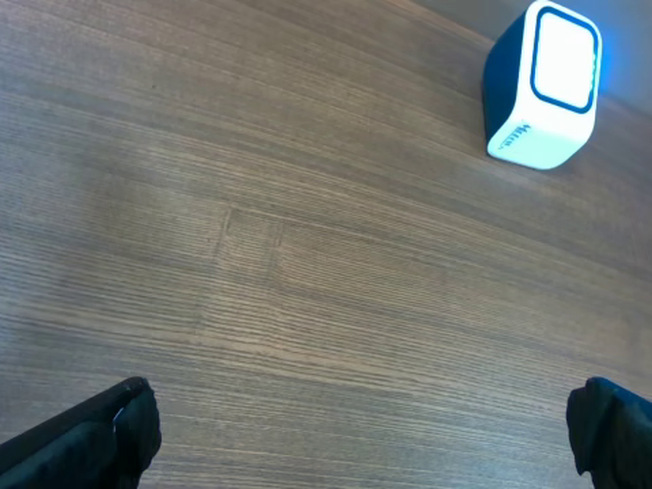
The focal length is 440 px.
Work out how far the spot at pixel x=571, y=465 is from the camera's viewpoint. [centimeters]
Answer:
32.0 centimeters
What is the true 3D distance from the spot at pixel x=325, y=385 to the spot at pixel x=197, y=444 in centimeters?
Answer:
8.2 centimeters
i need the depth for the spot at pixel x=478, y=416
[centimeters]
Answer:
31.2 centimeters
What's the camera depth reading for the spot at pixel x=61, y=382 in centimeters?
Answer:
24.9 centimeters
So how far away from us is the spot at pixel x=325, y=385 in this picture in centimeters?
Answer:
28.8 centimeters
Camera distance of the spot at pixel x=465, y=143 in centimeters?
Answer:
40.3 centimeters
What's the camera's distance to the spot at pixel x=292, y=117 in centimeters?
Answer:
35.4 centimeters
